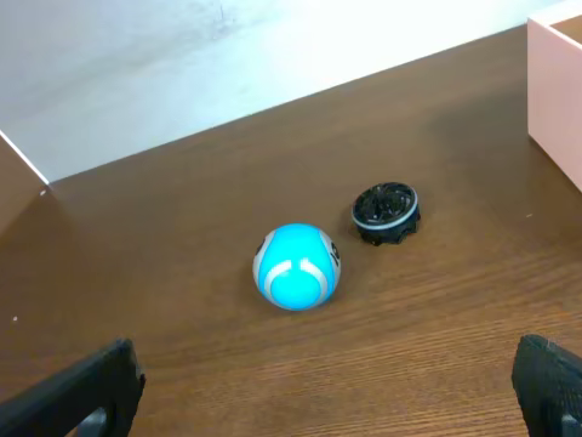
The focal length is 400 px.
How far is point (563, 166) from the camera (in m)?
0.30
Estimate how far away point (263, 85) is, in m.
0.57
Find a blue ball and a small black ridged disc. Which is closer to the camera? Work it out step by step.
Blue ball: at (296, 266), depth ≈ 25.0 cm
Small black ridged disc: at (387, 210), depth ≈ 30.4 cm
Depths: 25.0 < 30.4
Answer: blue ball
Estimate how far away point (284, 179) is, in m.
0.43
